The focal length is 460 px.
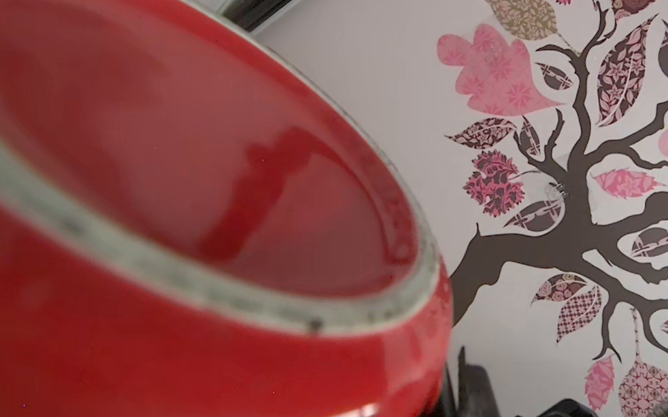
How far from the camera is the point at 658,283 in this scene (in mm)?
538

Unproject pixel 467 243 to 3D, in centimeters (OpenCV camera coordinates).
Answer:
(19.4, 4.6, 63.8)

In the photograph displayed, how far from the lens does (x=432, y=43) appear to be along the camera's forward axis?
61.5cm

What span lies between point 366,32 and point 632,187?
1.402 feet

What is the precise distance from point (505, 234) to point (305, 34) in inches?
16.27

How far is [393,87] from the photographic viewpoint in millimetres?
651

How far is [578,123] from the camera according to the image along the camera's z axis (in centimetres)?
54.5

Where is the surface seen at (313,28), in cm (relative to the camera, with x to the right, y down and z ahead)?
(-2.7, -26.1, 69.7)

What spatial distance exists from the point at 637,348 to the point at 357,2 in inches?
23.71

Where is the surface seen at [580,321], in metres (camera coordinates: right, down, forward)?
(0.338, 0.146, 0.590)

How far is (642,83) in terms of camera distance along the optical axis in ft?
1.649

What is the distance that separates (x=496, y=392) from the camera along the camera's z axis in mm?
658

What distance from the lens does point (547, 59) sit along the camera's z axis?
549 millimetres

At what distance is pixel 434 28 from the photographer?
0.611 meters

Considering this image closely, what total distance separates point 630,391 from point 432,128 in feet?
1.410

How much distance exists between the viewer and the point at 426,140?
2.103 feet

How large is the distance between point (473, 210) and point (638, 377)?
0.304 metres
